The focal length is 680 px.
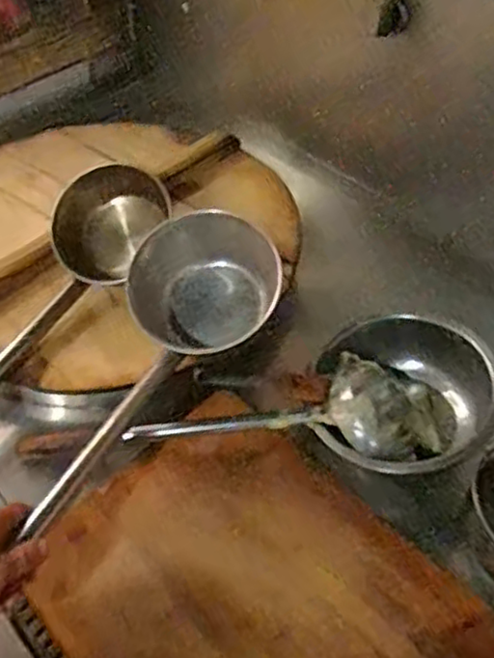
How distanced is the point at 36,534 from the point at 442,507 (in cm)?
40.4

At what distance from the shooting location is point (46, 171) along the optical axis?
1.139 m

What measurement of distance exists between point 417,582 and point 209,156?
0.672 metres

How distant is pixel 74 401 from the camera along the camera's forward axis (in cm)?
86.9

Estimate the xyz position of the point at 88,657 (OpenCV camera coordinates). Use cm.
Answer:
(-15.6, 31.6, 69.6)

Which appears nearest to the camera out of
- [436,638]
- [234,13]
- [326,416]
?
[436,638]

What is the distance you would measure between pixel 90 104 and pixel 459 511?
0.973m

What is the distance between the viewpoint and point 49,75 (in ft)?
4.101

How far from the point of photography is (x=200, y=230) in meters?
0.837

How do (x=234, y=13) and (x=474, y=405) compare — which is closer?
(x=474, y=405)

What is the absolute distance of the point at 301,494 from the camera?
2.505 feet

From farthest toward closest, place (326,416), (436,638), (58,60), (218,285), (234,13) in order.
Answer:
1. (58,60)
2. (234,13)
3. (218,285)
4. (326,416)
5. (436,638)

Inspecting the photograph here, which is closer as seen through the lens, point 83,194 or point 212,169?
point 83,194

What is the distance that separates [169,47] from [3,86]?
1.079ft

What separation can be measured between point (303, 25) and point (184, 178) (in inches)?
11.69

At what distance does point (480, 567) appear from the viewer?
71.7 centimetres

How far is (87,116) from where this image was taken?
1276 millimetres

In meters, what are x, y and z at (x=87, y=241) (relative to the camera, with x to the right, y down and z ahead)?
(-0.235, -0.128, 0.976)

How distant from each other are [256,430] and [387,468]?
0.482ft

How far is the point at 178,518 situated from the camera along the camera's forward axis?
76.2 cm

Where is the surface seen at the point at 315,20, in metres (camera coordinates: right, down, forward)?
(0.103, -0.459, 0.976)

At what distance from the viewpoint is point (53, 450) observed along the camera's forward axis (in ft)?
2.648
